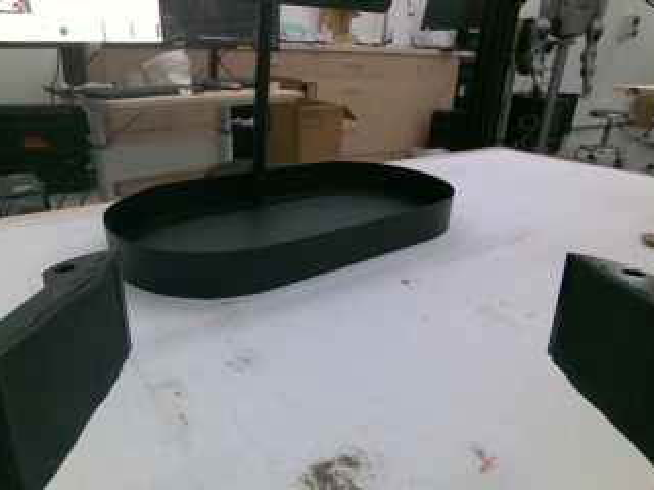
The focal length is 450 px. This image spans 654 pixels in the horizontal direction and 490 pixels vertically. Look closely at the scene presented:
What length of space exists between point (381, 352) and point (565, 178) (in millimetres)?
469

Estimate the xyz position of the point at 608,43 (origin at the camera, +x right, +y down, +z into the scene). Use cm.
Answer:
(245.8, -176.8, 405.9)

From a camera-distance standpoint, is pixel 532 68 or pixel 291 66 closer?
pixel 291 66

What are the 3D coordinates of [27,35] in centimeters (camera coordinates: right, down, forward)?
(-95.2, -66.7, 133.4)

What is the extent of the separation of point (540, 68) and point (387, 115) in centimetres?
126.5

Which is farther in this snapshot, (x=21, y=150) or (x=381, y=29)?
(x=381, y=29)

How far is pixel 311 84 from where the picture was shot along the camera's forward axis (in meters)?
2.774

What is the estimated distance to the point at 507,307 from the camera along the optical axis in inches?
10.73

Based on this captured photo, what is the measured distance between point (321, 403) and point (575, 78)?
463.2 centimetres

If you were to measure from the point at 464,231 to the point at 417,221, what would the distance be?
64 millimetres

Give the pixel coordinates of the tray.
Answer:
(291, 231)

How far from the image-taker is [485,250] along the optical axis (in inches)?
13.84

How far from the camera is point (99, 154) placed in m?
1.669

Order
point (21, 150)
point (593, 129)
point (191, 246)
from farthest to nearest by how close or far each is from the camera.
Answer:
point (593, 129)
point (21, 150)
point (191, 246)

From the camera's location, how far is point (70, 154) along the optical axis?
2.434m

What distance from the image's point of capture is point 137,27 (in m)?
1.562

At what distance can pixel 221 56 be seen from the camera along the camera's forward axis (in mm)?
2006

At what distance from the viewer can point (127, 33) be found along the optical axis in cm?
154.1
